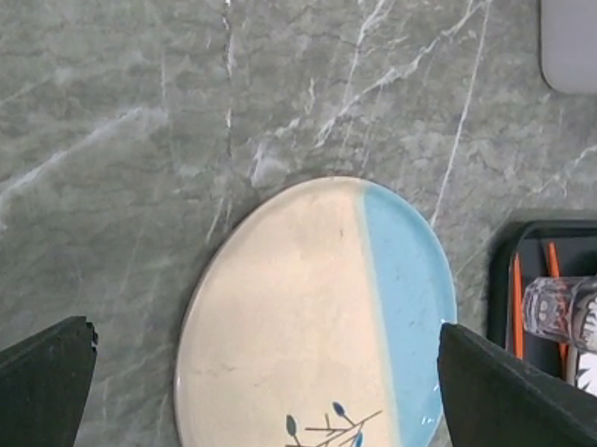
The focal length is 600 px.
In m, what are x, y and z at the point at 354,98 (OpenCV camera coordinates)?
(0.032, -0.073, 0.354)

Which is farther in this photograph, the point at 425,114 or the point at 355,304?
the point at 425,114

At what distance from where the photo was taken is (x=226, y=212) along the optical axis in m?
0.302

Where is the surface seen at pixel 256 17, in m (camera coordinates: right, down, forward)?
(-0.021, -0.104, 0.310)

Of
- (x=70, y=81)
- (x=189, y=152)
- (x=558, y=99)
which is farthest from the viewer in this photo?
(x=558, y=99)

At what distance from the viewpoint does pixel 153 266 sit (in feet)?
0.908

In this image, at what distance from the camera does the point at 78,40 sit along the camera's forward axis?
25.3cm

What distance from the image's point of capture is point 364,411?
0.357m

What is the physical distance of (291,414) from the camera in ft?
1.051

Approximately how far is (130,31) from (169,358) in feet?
0.496

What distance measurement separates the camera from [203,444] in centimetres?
28.6

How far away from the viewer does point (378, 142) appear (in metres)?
0.368

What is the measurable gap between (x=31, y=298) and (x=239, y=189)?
0.114m

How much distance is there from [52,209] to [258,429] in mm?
152

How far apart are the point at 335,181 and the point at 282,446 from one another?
14.7 centimetres

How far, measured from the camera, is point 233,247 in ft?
0.960

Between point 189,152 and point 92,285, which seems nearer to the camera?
point 92,285

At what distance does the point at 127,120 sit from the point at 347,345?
176 mm

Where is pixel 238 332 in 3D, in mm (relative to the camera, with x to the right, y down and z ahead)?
(-31, 55, 299)

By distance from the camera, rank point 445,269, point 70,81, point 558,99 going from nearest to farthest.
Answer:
point 70,81 → point 445,269 → point 558,99

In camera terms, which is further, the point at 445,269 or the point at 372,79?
the point at 445,269

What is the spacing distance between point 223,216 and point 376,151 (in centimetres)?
11.5

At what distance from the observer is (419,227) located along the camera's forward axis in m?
0.375
